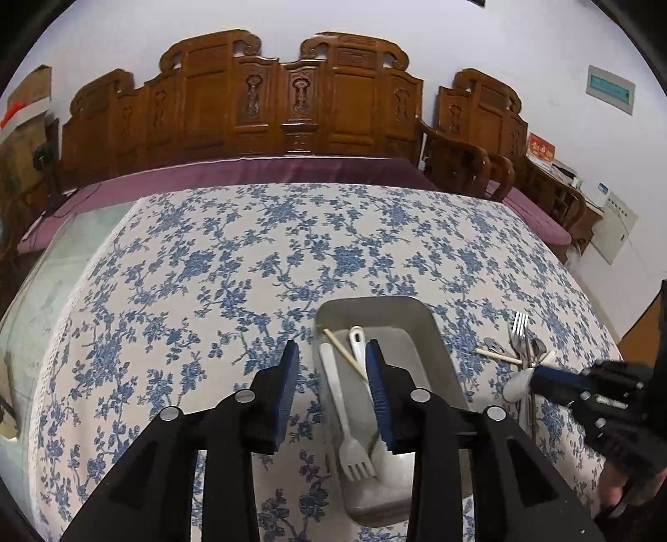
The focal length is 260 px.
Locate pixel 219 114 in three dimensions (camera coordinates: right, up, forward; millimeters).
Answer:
(-525, 780, 911)

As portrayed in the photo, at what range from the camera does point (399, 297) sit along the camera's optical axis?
10.43 inches

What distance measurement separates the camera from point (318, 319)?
10.02 inches

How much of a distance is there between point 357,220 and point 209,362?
35.2 cm

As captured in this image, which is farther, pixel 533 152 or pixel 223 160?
pixel 533 152

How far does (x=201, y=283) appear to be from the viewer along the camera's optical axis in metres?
0.321

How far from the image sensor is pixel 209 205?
473 millimetres

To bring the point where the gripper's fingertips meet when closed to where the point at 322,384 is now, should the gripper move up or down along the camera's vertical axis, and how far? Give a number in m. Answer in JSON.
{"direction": "down", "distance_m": 0.066}

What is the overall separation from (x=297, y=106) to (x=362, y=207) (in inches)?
32.45

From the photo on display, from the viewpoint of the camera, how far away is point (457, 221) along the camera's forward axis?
523 millimetres

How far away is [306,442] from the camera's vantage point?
200 millimetres

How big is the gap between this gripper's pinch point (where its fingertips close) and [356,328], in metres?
0.144

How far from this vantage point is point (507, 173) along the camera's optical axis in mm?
683

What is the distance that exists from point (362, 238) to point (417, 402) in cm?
37.2

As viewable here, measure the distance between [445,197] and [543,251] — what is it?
31.2 cm

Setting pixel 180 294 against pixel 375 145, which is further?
pixel 375 145

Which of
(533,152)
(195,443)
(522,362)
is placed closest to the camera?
(195,443)

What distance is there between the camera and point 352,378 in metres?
0.248

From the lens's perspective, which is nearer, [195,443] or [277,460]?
[195,443]

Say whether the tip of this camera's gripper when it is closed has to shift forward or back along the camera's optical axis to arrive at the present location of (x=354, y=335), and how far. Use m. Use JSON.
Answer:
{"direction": "forward", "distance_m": 0.143}

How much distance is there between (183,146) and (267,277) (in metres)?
1.089

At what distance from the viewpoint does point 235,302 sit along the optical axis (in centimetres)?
30.7

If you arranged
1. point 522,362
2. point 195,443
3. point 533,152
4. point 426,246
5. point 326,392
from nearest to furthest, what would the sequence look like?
point 195,443, point 326,392, point 522,362, point 426,246, point 533,152

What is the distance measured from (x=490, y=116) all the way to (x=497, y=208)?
934 mm

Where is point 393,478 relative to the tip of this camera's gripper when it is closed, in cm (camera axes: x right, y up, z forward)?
(5.2, -13.3, 3.9)

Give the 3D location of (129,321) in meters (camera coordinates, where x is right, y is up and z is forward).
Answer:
(-0.270, -0.050, 0.258)

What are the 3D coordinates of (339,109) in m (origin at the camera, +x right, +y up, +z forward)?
(0.032, 0.807, 0.994)
